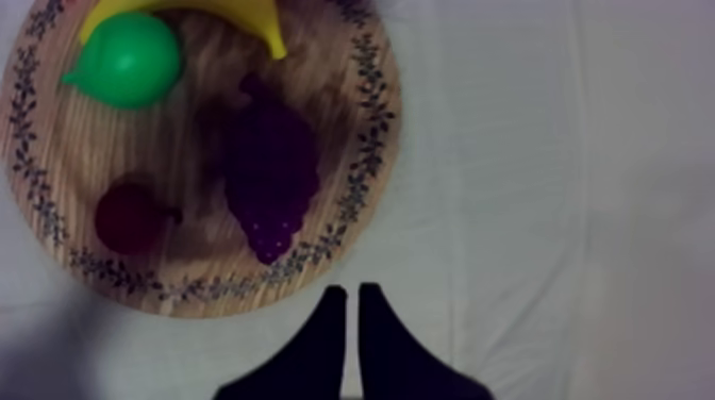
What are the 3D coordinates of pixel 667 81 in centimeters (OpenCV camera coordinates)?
(30.3, -12.2, 32.8)

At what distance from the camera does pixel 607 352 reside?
1.464ft

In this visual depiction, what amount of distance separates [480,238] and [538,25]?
215 millimetres

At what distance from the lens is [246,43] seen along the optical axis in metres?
0.27

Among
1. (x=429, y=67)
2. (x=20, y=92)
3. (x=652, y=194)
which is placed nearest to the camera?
(x=20, y=92)

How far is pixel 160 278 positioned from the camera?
0.27 metres

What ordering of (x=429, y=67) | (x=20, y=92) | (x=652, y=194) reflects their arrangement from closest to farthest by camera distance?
(x=20, y=92) → (x=429, y=67) → (x=652, y=194)

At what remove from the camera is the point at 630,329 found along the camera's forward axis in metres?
0.41

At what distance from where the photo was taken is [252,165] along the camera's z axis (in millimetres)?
244

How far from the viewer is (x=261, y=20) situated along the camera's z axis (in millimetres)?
251

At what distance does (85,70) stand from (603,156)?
479 mm

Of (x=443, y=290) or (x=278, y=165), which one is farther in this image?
(x=443, y=290)

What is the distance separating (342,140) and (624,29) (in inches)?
12.98

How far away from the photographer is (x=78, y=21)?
214 millimetres

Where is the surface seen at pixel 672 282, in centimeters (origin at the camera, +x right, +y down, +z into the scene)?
(33.3, 8.9, 35.8)

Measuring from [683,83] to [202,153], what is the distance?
0.44m

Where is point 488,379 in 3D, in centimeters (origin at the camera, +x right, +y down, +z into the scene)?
(13.6, 20.3, 42.6)

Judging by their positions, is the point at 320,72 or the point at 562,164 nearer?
the point at 320,72

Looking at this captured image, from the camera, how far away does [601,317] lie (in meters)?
0.45

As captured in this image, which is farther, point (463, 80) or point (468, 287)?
point (468, 287)

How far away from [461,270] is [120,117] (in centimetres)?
31.3

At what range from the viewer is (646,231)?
38.3 centimetres

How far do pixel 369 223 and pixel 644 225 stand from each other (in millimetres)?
308
